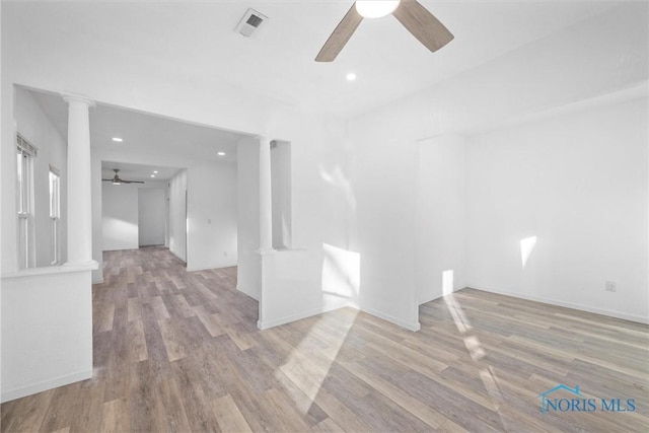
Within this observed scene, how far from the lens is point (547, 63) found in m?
2.24

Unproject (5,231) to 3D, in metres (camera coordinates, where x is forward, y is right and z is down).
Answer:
(2.01, -2.32, 0.11)

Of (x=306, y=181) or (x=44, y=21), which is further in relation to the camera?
(x=306, y=181)

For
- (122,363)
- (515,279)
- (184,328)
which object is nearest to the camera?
(122,363)

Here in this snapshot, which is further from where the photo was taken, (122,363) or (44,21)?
(122,363)

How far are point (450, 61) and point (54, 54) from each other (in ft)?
11.1

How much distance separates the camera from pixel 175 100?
2.77 m

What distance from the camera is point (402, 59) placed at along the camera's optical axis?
2607 mm

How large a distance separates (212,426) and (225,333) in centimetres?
147

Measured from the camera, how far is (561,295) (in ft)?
13.1

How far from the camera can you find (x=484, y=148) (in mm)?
4805

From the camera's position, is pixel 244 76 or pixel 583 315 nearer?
pixel 244 76

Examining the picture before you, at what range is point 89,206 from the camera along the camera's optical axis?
2400 mm

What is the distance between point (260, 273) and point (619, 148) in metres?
4.84

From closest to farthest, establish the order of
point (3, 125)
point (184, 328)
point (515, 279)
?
point (3, 125)
point (184, 328)
point (515, 279)

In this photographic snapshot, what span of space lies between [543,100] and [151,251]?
35.5 ft

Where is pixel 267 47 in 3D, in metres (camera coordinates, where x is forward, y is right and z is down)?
(2.42, -0.50, -1.48)

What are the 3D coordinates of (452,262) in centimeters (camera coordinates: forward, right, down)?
(476, 221, 79)

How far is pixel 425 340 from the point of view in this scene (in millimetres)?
2998

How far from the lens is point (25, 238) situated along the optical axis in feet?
9.29

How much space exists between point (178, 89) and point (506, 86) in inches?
123

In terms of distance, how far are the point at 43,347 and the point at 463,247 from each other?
5546 millimetres

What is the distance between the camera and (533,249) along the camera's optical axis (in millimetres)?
4262
